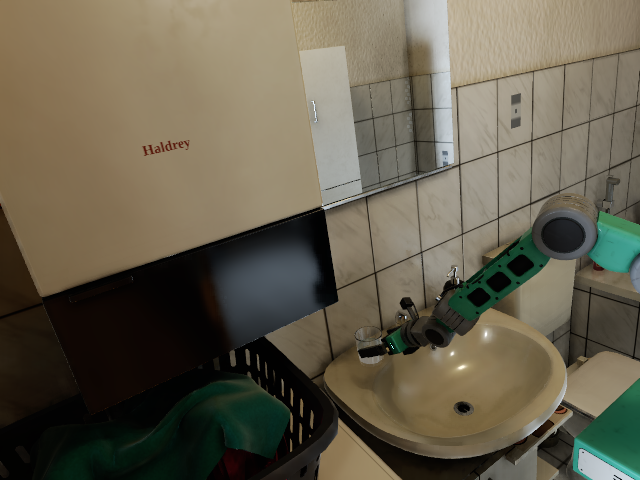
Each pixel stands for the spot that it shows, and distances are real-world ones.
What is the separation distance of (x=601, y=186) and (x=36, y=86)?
220.6 centimetres

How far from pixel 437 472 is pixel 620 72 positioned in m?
1.81

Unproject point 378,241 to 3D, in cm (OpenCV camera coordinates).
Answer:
(18.0, 0.5, 132.6)

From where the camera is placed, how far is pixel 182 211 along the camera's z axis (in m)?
0.62

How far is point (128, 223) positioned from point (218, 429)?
1.091 ft

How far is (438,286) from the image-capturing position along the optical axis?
5.002 feet

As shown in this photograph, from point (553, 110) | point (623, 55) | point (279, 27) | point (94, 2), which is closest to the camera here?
point (94, 2)

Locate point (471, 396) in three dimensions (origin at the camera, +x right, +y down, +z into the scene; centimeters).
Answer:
(44.5, 46.0, 126.8)

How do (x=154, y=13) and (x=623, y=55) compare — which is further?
(x=623, y=55)

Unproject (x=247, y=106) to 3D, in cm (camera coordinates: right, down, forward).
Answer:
(-10.8, -19.9, 64.2)

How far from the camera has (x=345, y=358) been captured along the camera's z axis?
1310 mm

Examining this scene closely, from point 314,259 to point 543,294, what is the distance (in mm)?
1222

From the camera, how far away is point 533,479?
1.26 m

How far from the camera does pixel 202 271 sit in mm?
661

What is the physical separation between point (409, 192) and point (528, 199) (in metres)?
0.65

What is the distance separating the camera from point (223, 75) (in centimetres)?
61.4

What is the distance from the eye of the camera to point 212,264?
0.67m

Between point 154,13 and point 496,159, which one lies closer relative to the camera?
point 154,13

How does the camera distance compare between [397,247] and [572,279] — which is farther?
[572,279]

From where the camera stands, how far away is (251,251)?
27.51 inches

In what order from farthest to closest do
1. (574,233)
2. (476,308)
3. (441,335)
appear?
(441,335)
(476,308)
(574,233)

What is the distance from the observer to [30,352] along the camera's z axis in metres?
0.88

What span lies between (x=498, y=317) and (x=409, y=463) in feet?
1.76
